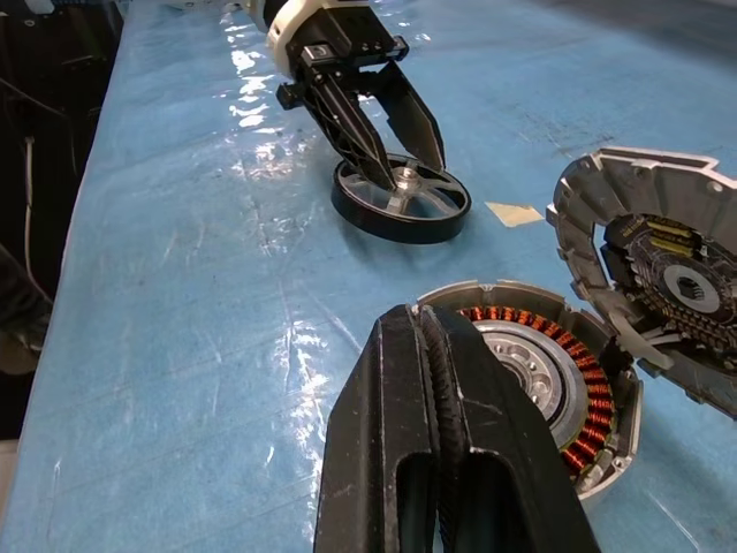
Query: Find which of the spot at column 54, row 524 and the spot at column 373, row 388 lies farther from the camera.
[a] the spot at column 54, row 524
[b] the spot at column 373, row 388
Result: a
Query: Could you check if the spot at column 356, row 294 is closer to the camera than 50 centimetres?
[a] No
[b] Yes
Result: b
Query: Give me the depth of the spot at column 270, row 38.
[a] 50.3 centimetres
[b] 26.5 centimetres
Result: b
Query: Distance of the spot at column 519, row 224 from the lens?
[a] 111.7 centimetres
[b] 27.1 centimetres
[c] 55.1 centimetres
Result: b
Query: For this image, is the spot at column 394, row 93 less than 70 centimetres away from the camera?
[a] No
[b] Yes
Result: b
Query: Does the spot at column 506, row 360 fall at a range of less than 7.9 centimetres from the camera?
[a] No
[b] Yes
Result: a
